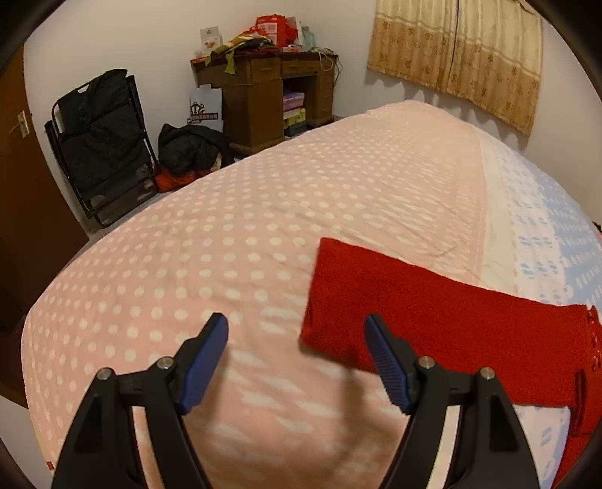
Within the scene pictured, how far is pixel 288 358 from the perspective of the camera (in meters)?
0.122

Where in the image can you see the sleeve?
[413, 319]

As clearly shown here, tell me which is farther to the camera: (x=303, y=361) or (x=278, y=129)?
(x=278, y=129)

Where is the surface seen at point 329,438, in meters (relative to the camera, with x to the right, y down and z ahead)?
(0.018, 0.097, 0.092)

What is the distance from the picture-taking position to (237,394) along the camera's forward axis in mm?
106

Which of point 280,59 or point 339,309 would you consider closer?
point 339,309

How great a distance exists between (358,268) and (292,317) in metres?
0.060

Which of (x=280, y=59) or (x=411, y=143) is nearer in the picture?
(x=411, y=143)

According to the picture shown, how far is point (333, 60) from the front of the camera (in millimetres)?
1450

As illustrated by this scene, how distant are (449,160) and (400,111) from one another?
382mm

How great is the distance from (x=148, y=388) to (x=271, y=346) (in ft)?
0.264

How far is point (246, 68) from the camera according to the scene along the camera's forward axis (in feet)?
3.177

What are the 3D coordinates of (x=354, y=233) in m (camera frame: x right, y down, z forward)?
(0.052, -0.020, 0.196)

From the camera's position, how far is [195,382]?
0.228 ft

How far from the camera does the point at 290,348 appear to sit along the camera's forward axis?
12.7 centimetres

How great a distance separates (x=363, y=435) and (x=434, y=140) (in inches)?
22.81

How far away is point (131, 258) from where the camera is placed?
16.8 centimetres

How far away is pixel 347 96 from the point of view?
174.5cm
